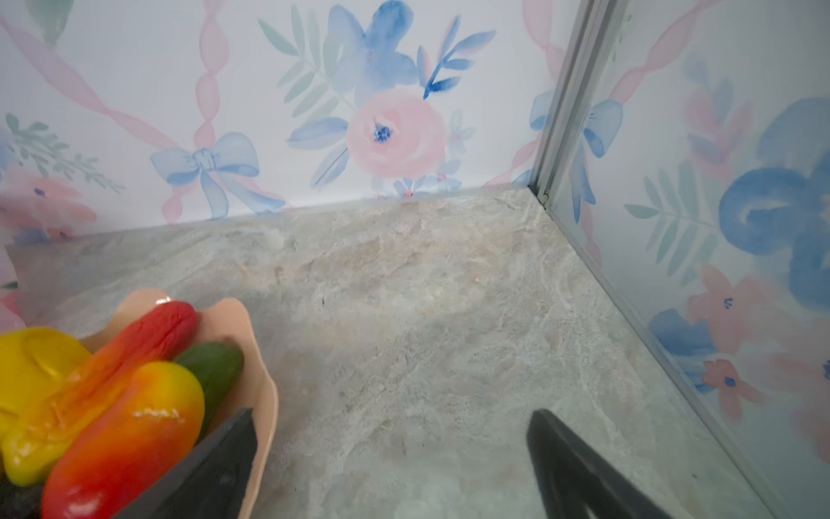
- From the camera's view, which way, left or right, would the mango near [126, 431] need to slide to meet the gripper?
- Right
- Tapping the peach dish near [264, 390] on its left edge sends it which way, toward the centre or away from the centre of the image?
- Toward the centre
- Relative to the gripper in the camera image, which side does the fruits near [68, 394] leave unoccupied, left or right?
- Right
